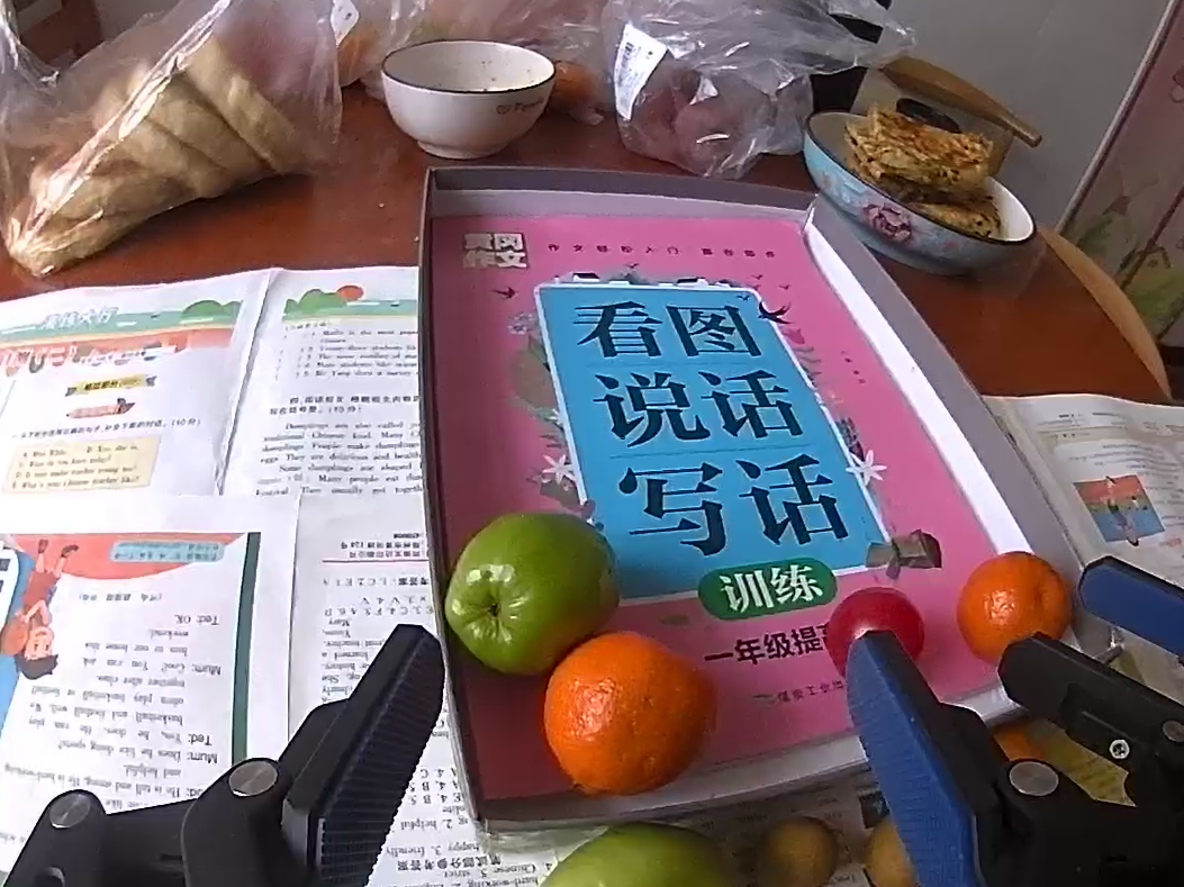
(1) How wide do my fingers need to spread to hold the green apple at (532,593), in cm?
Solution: My estimate is 4.6 cm.
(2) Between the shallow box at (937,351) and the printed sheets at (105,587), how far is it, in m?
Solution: approx 0.358 m
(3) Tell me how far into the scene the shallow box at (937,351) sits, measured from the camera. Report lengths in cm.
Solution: Roughly 30.5 cm.
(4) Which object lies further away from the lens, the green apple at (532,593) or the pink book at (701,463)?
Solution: The pink book sits farther back.
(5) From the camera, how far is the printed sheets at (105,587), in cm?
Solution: About 18.0 cm from the camera.
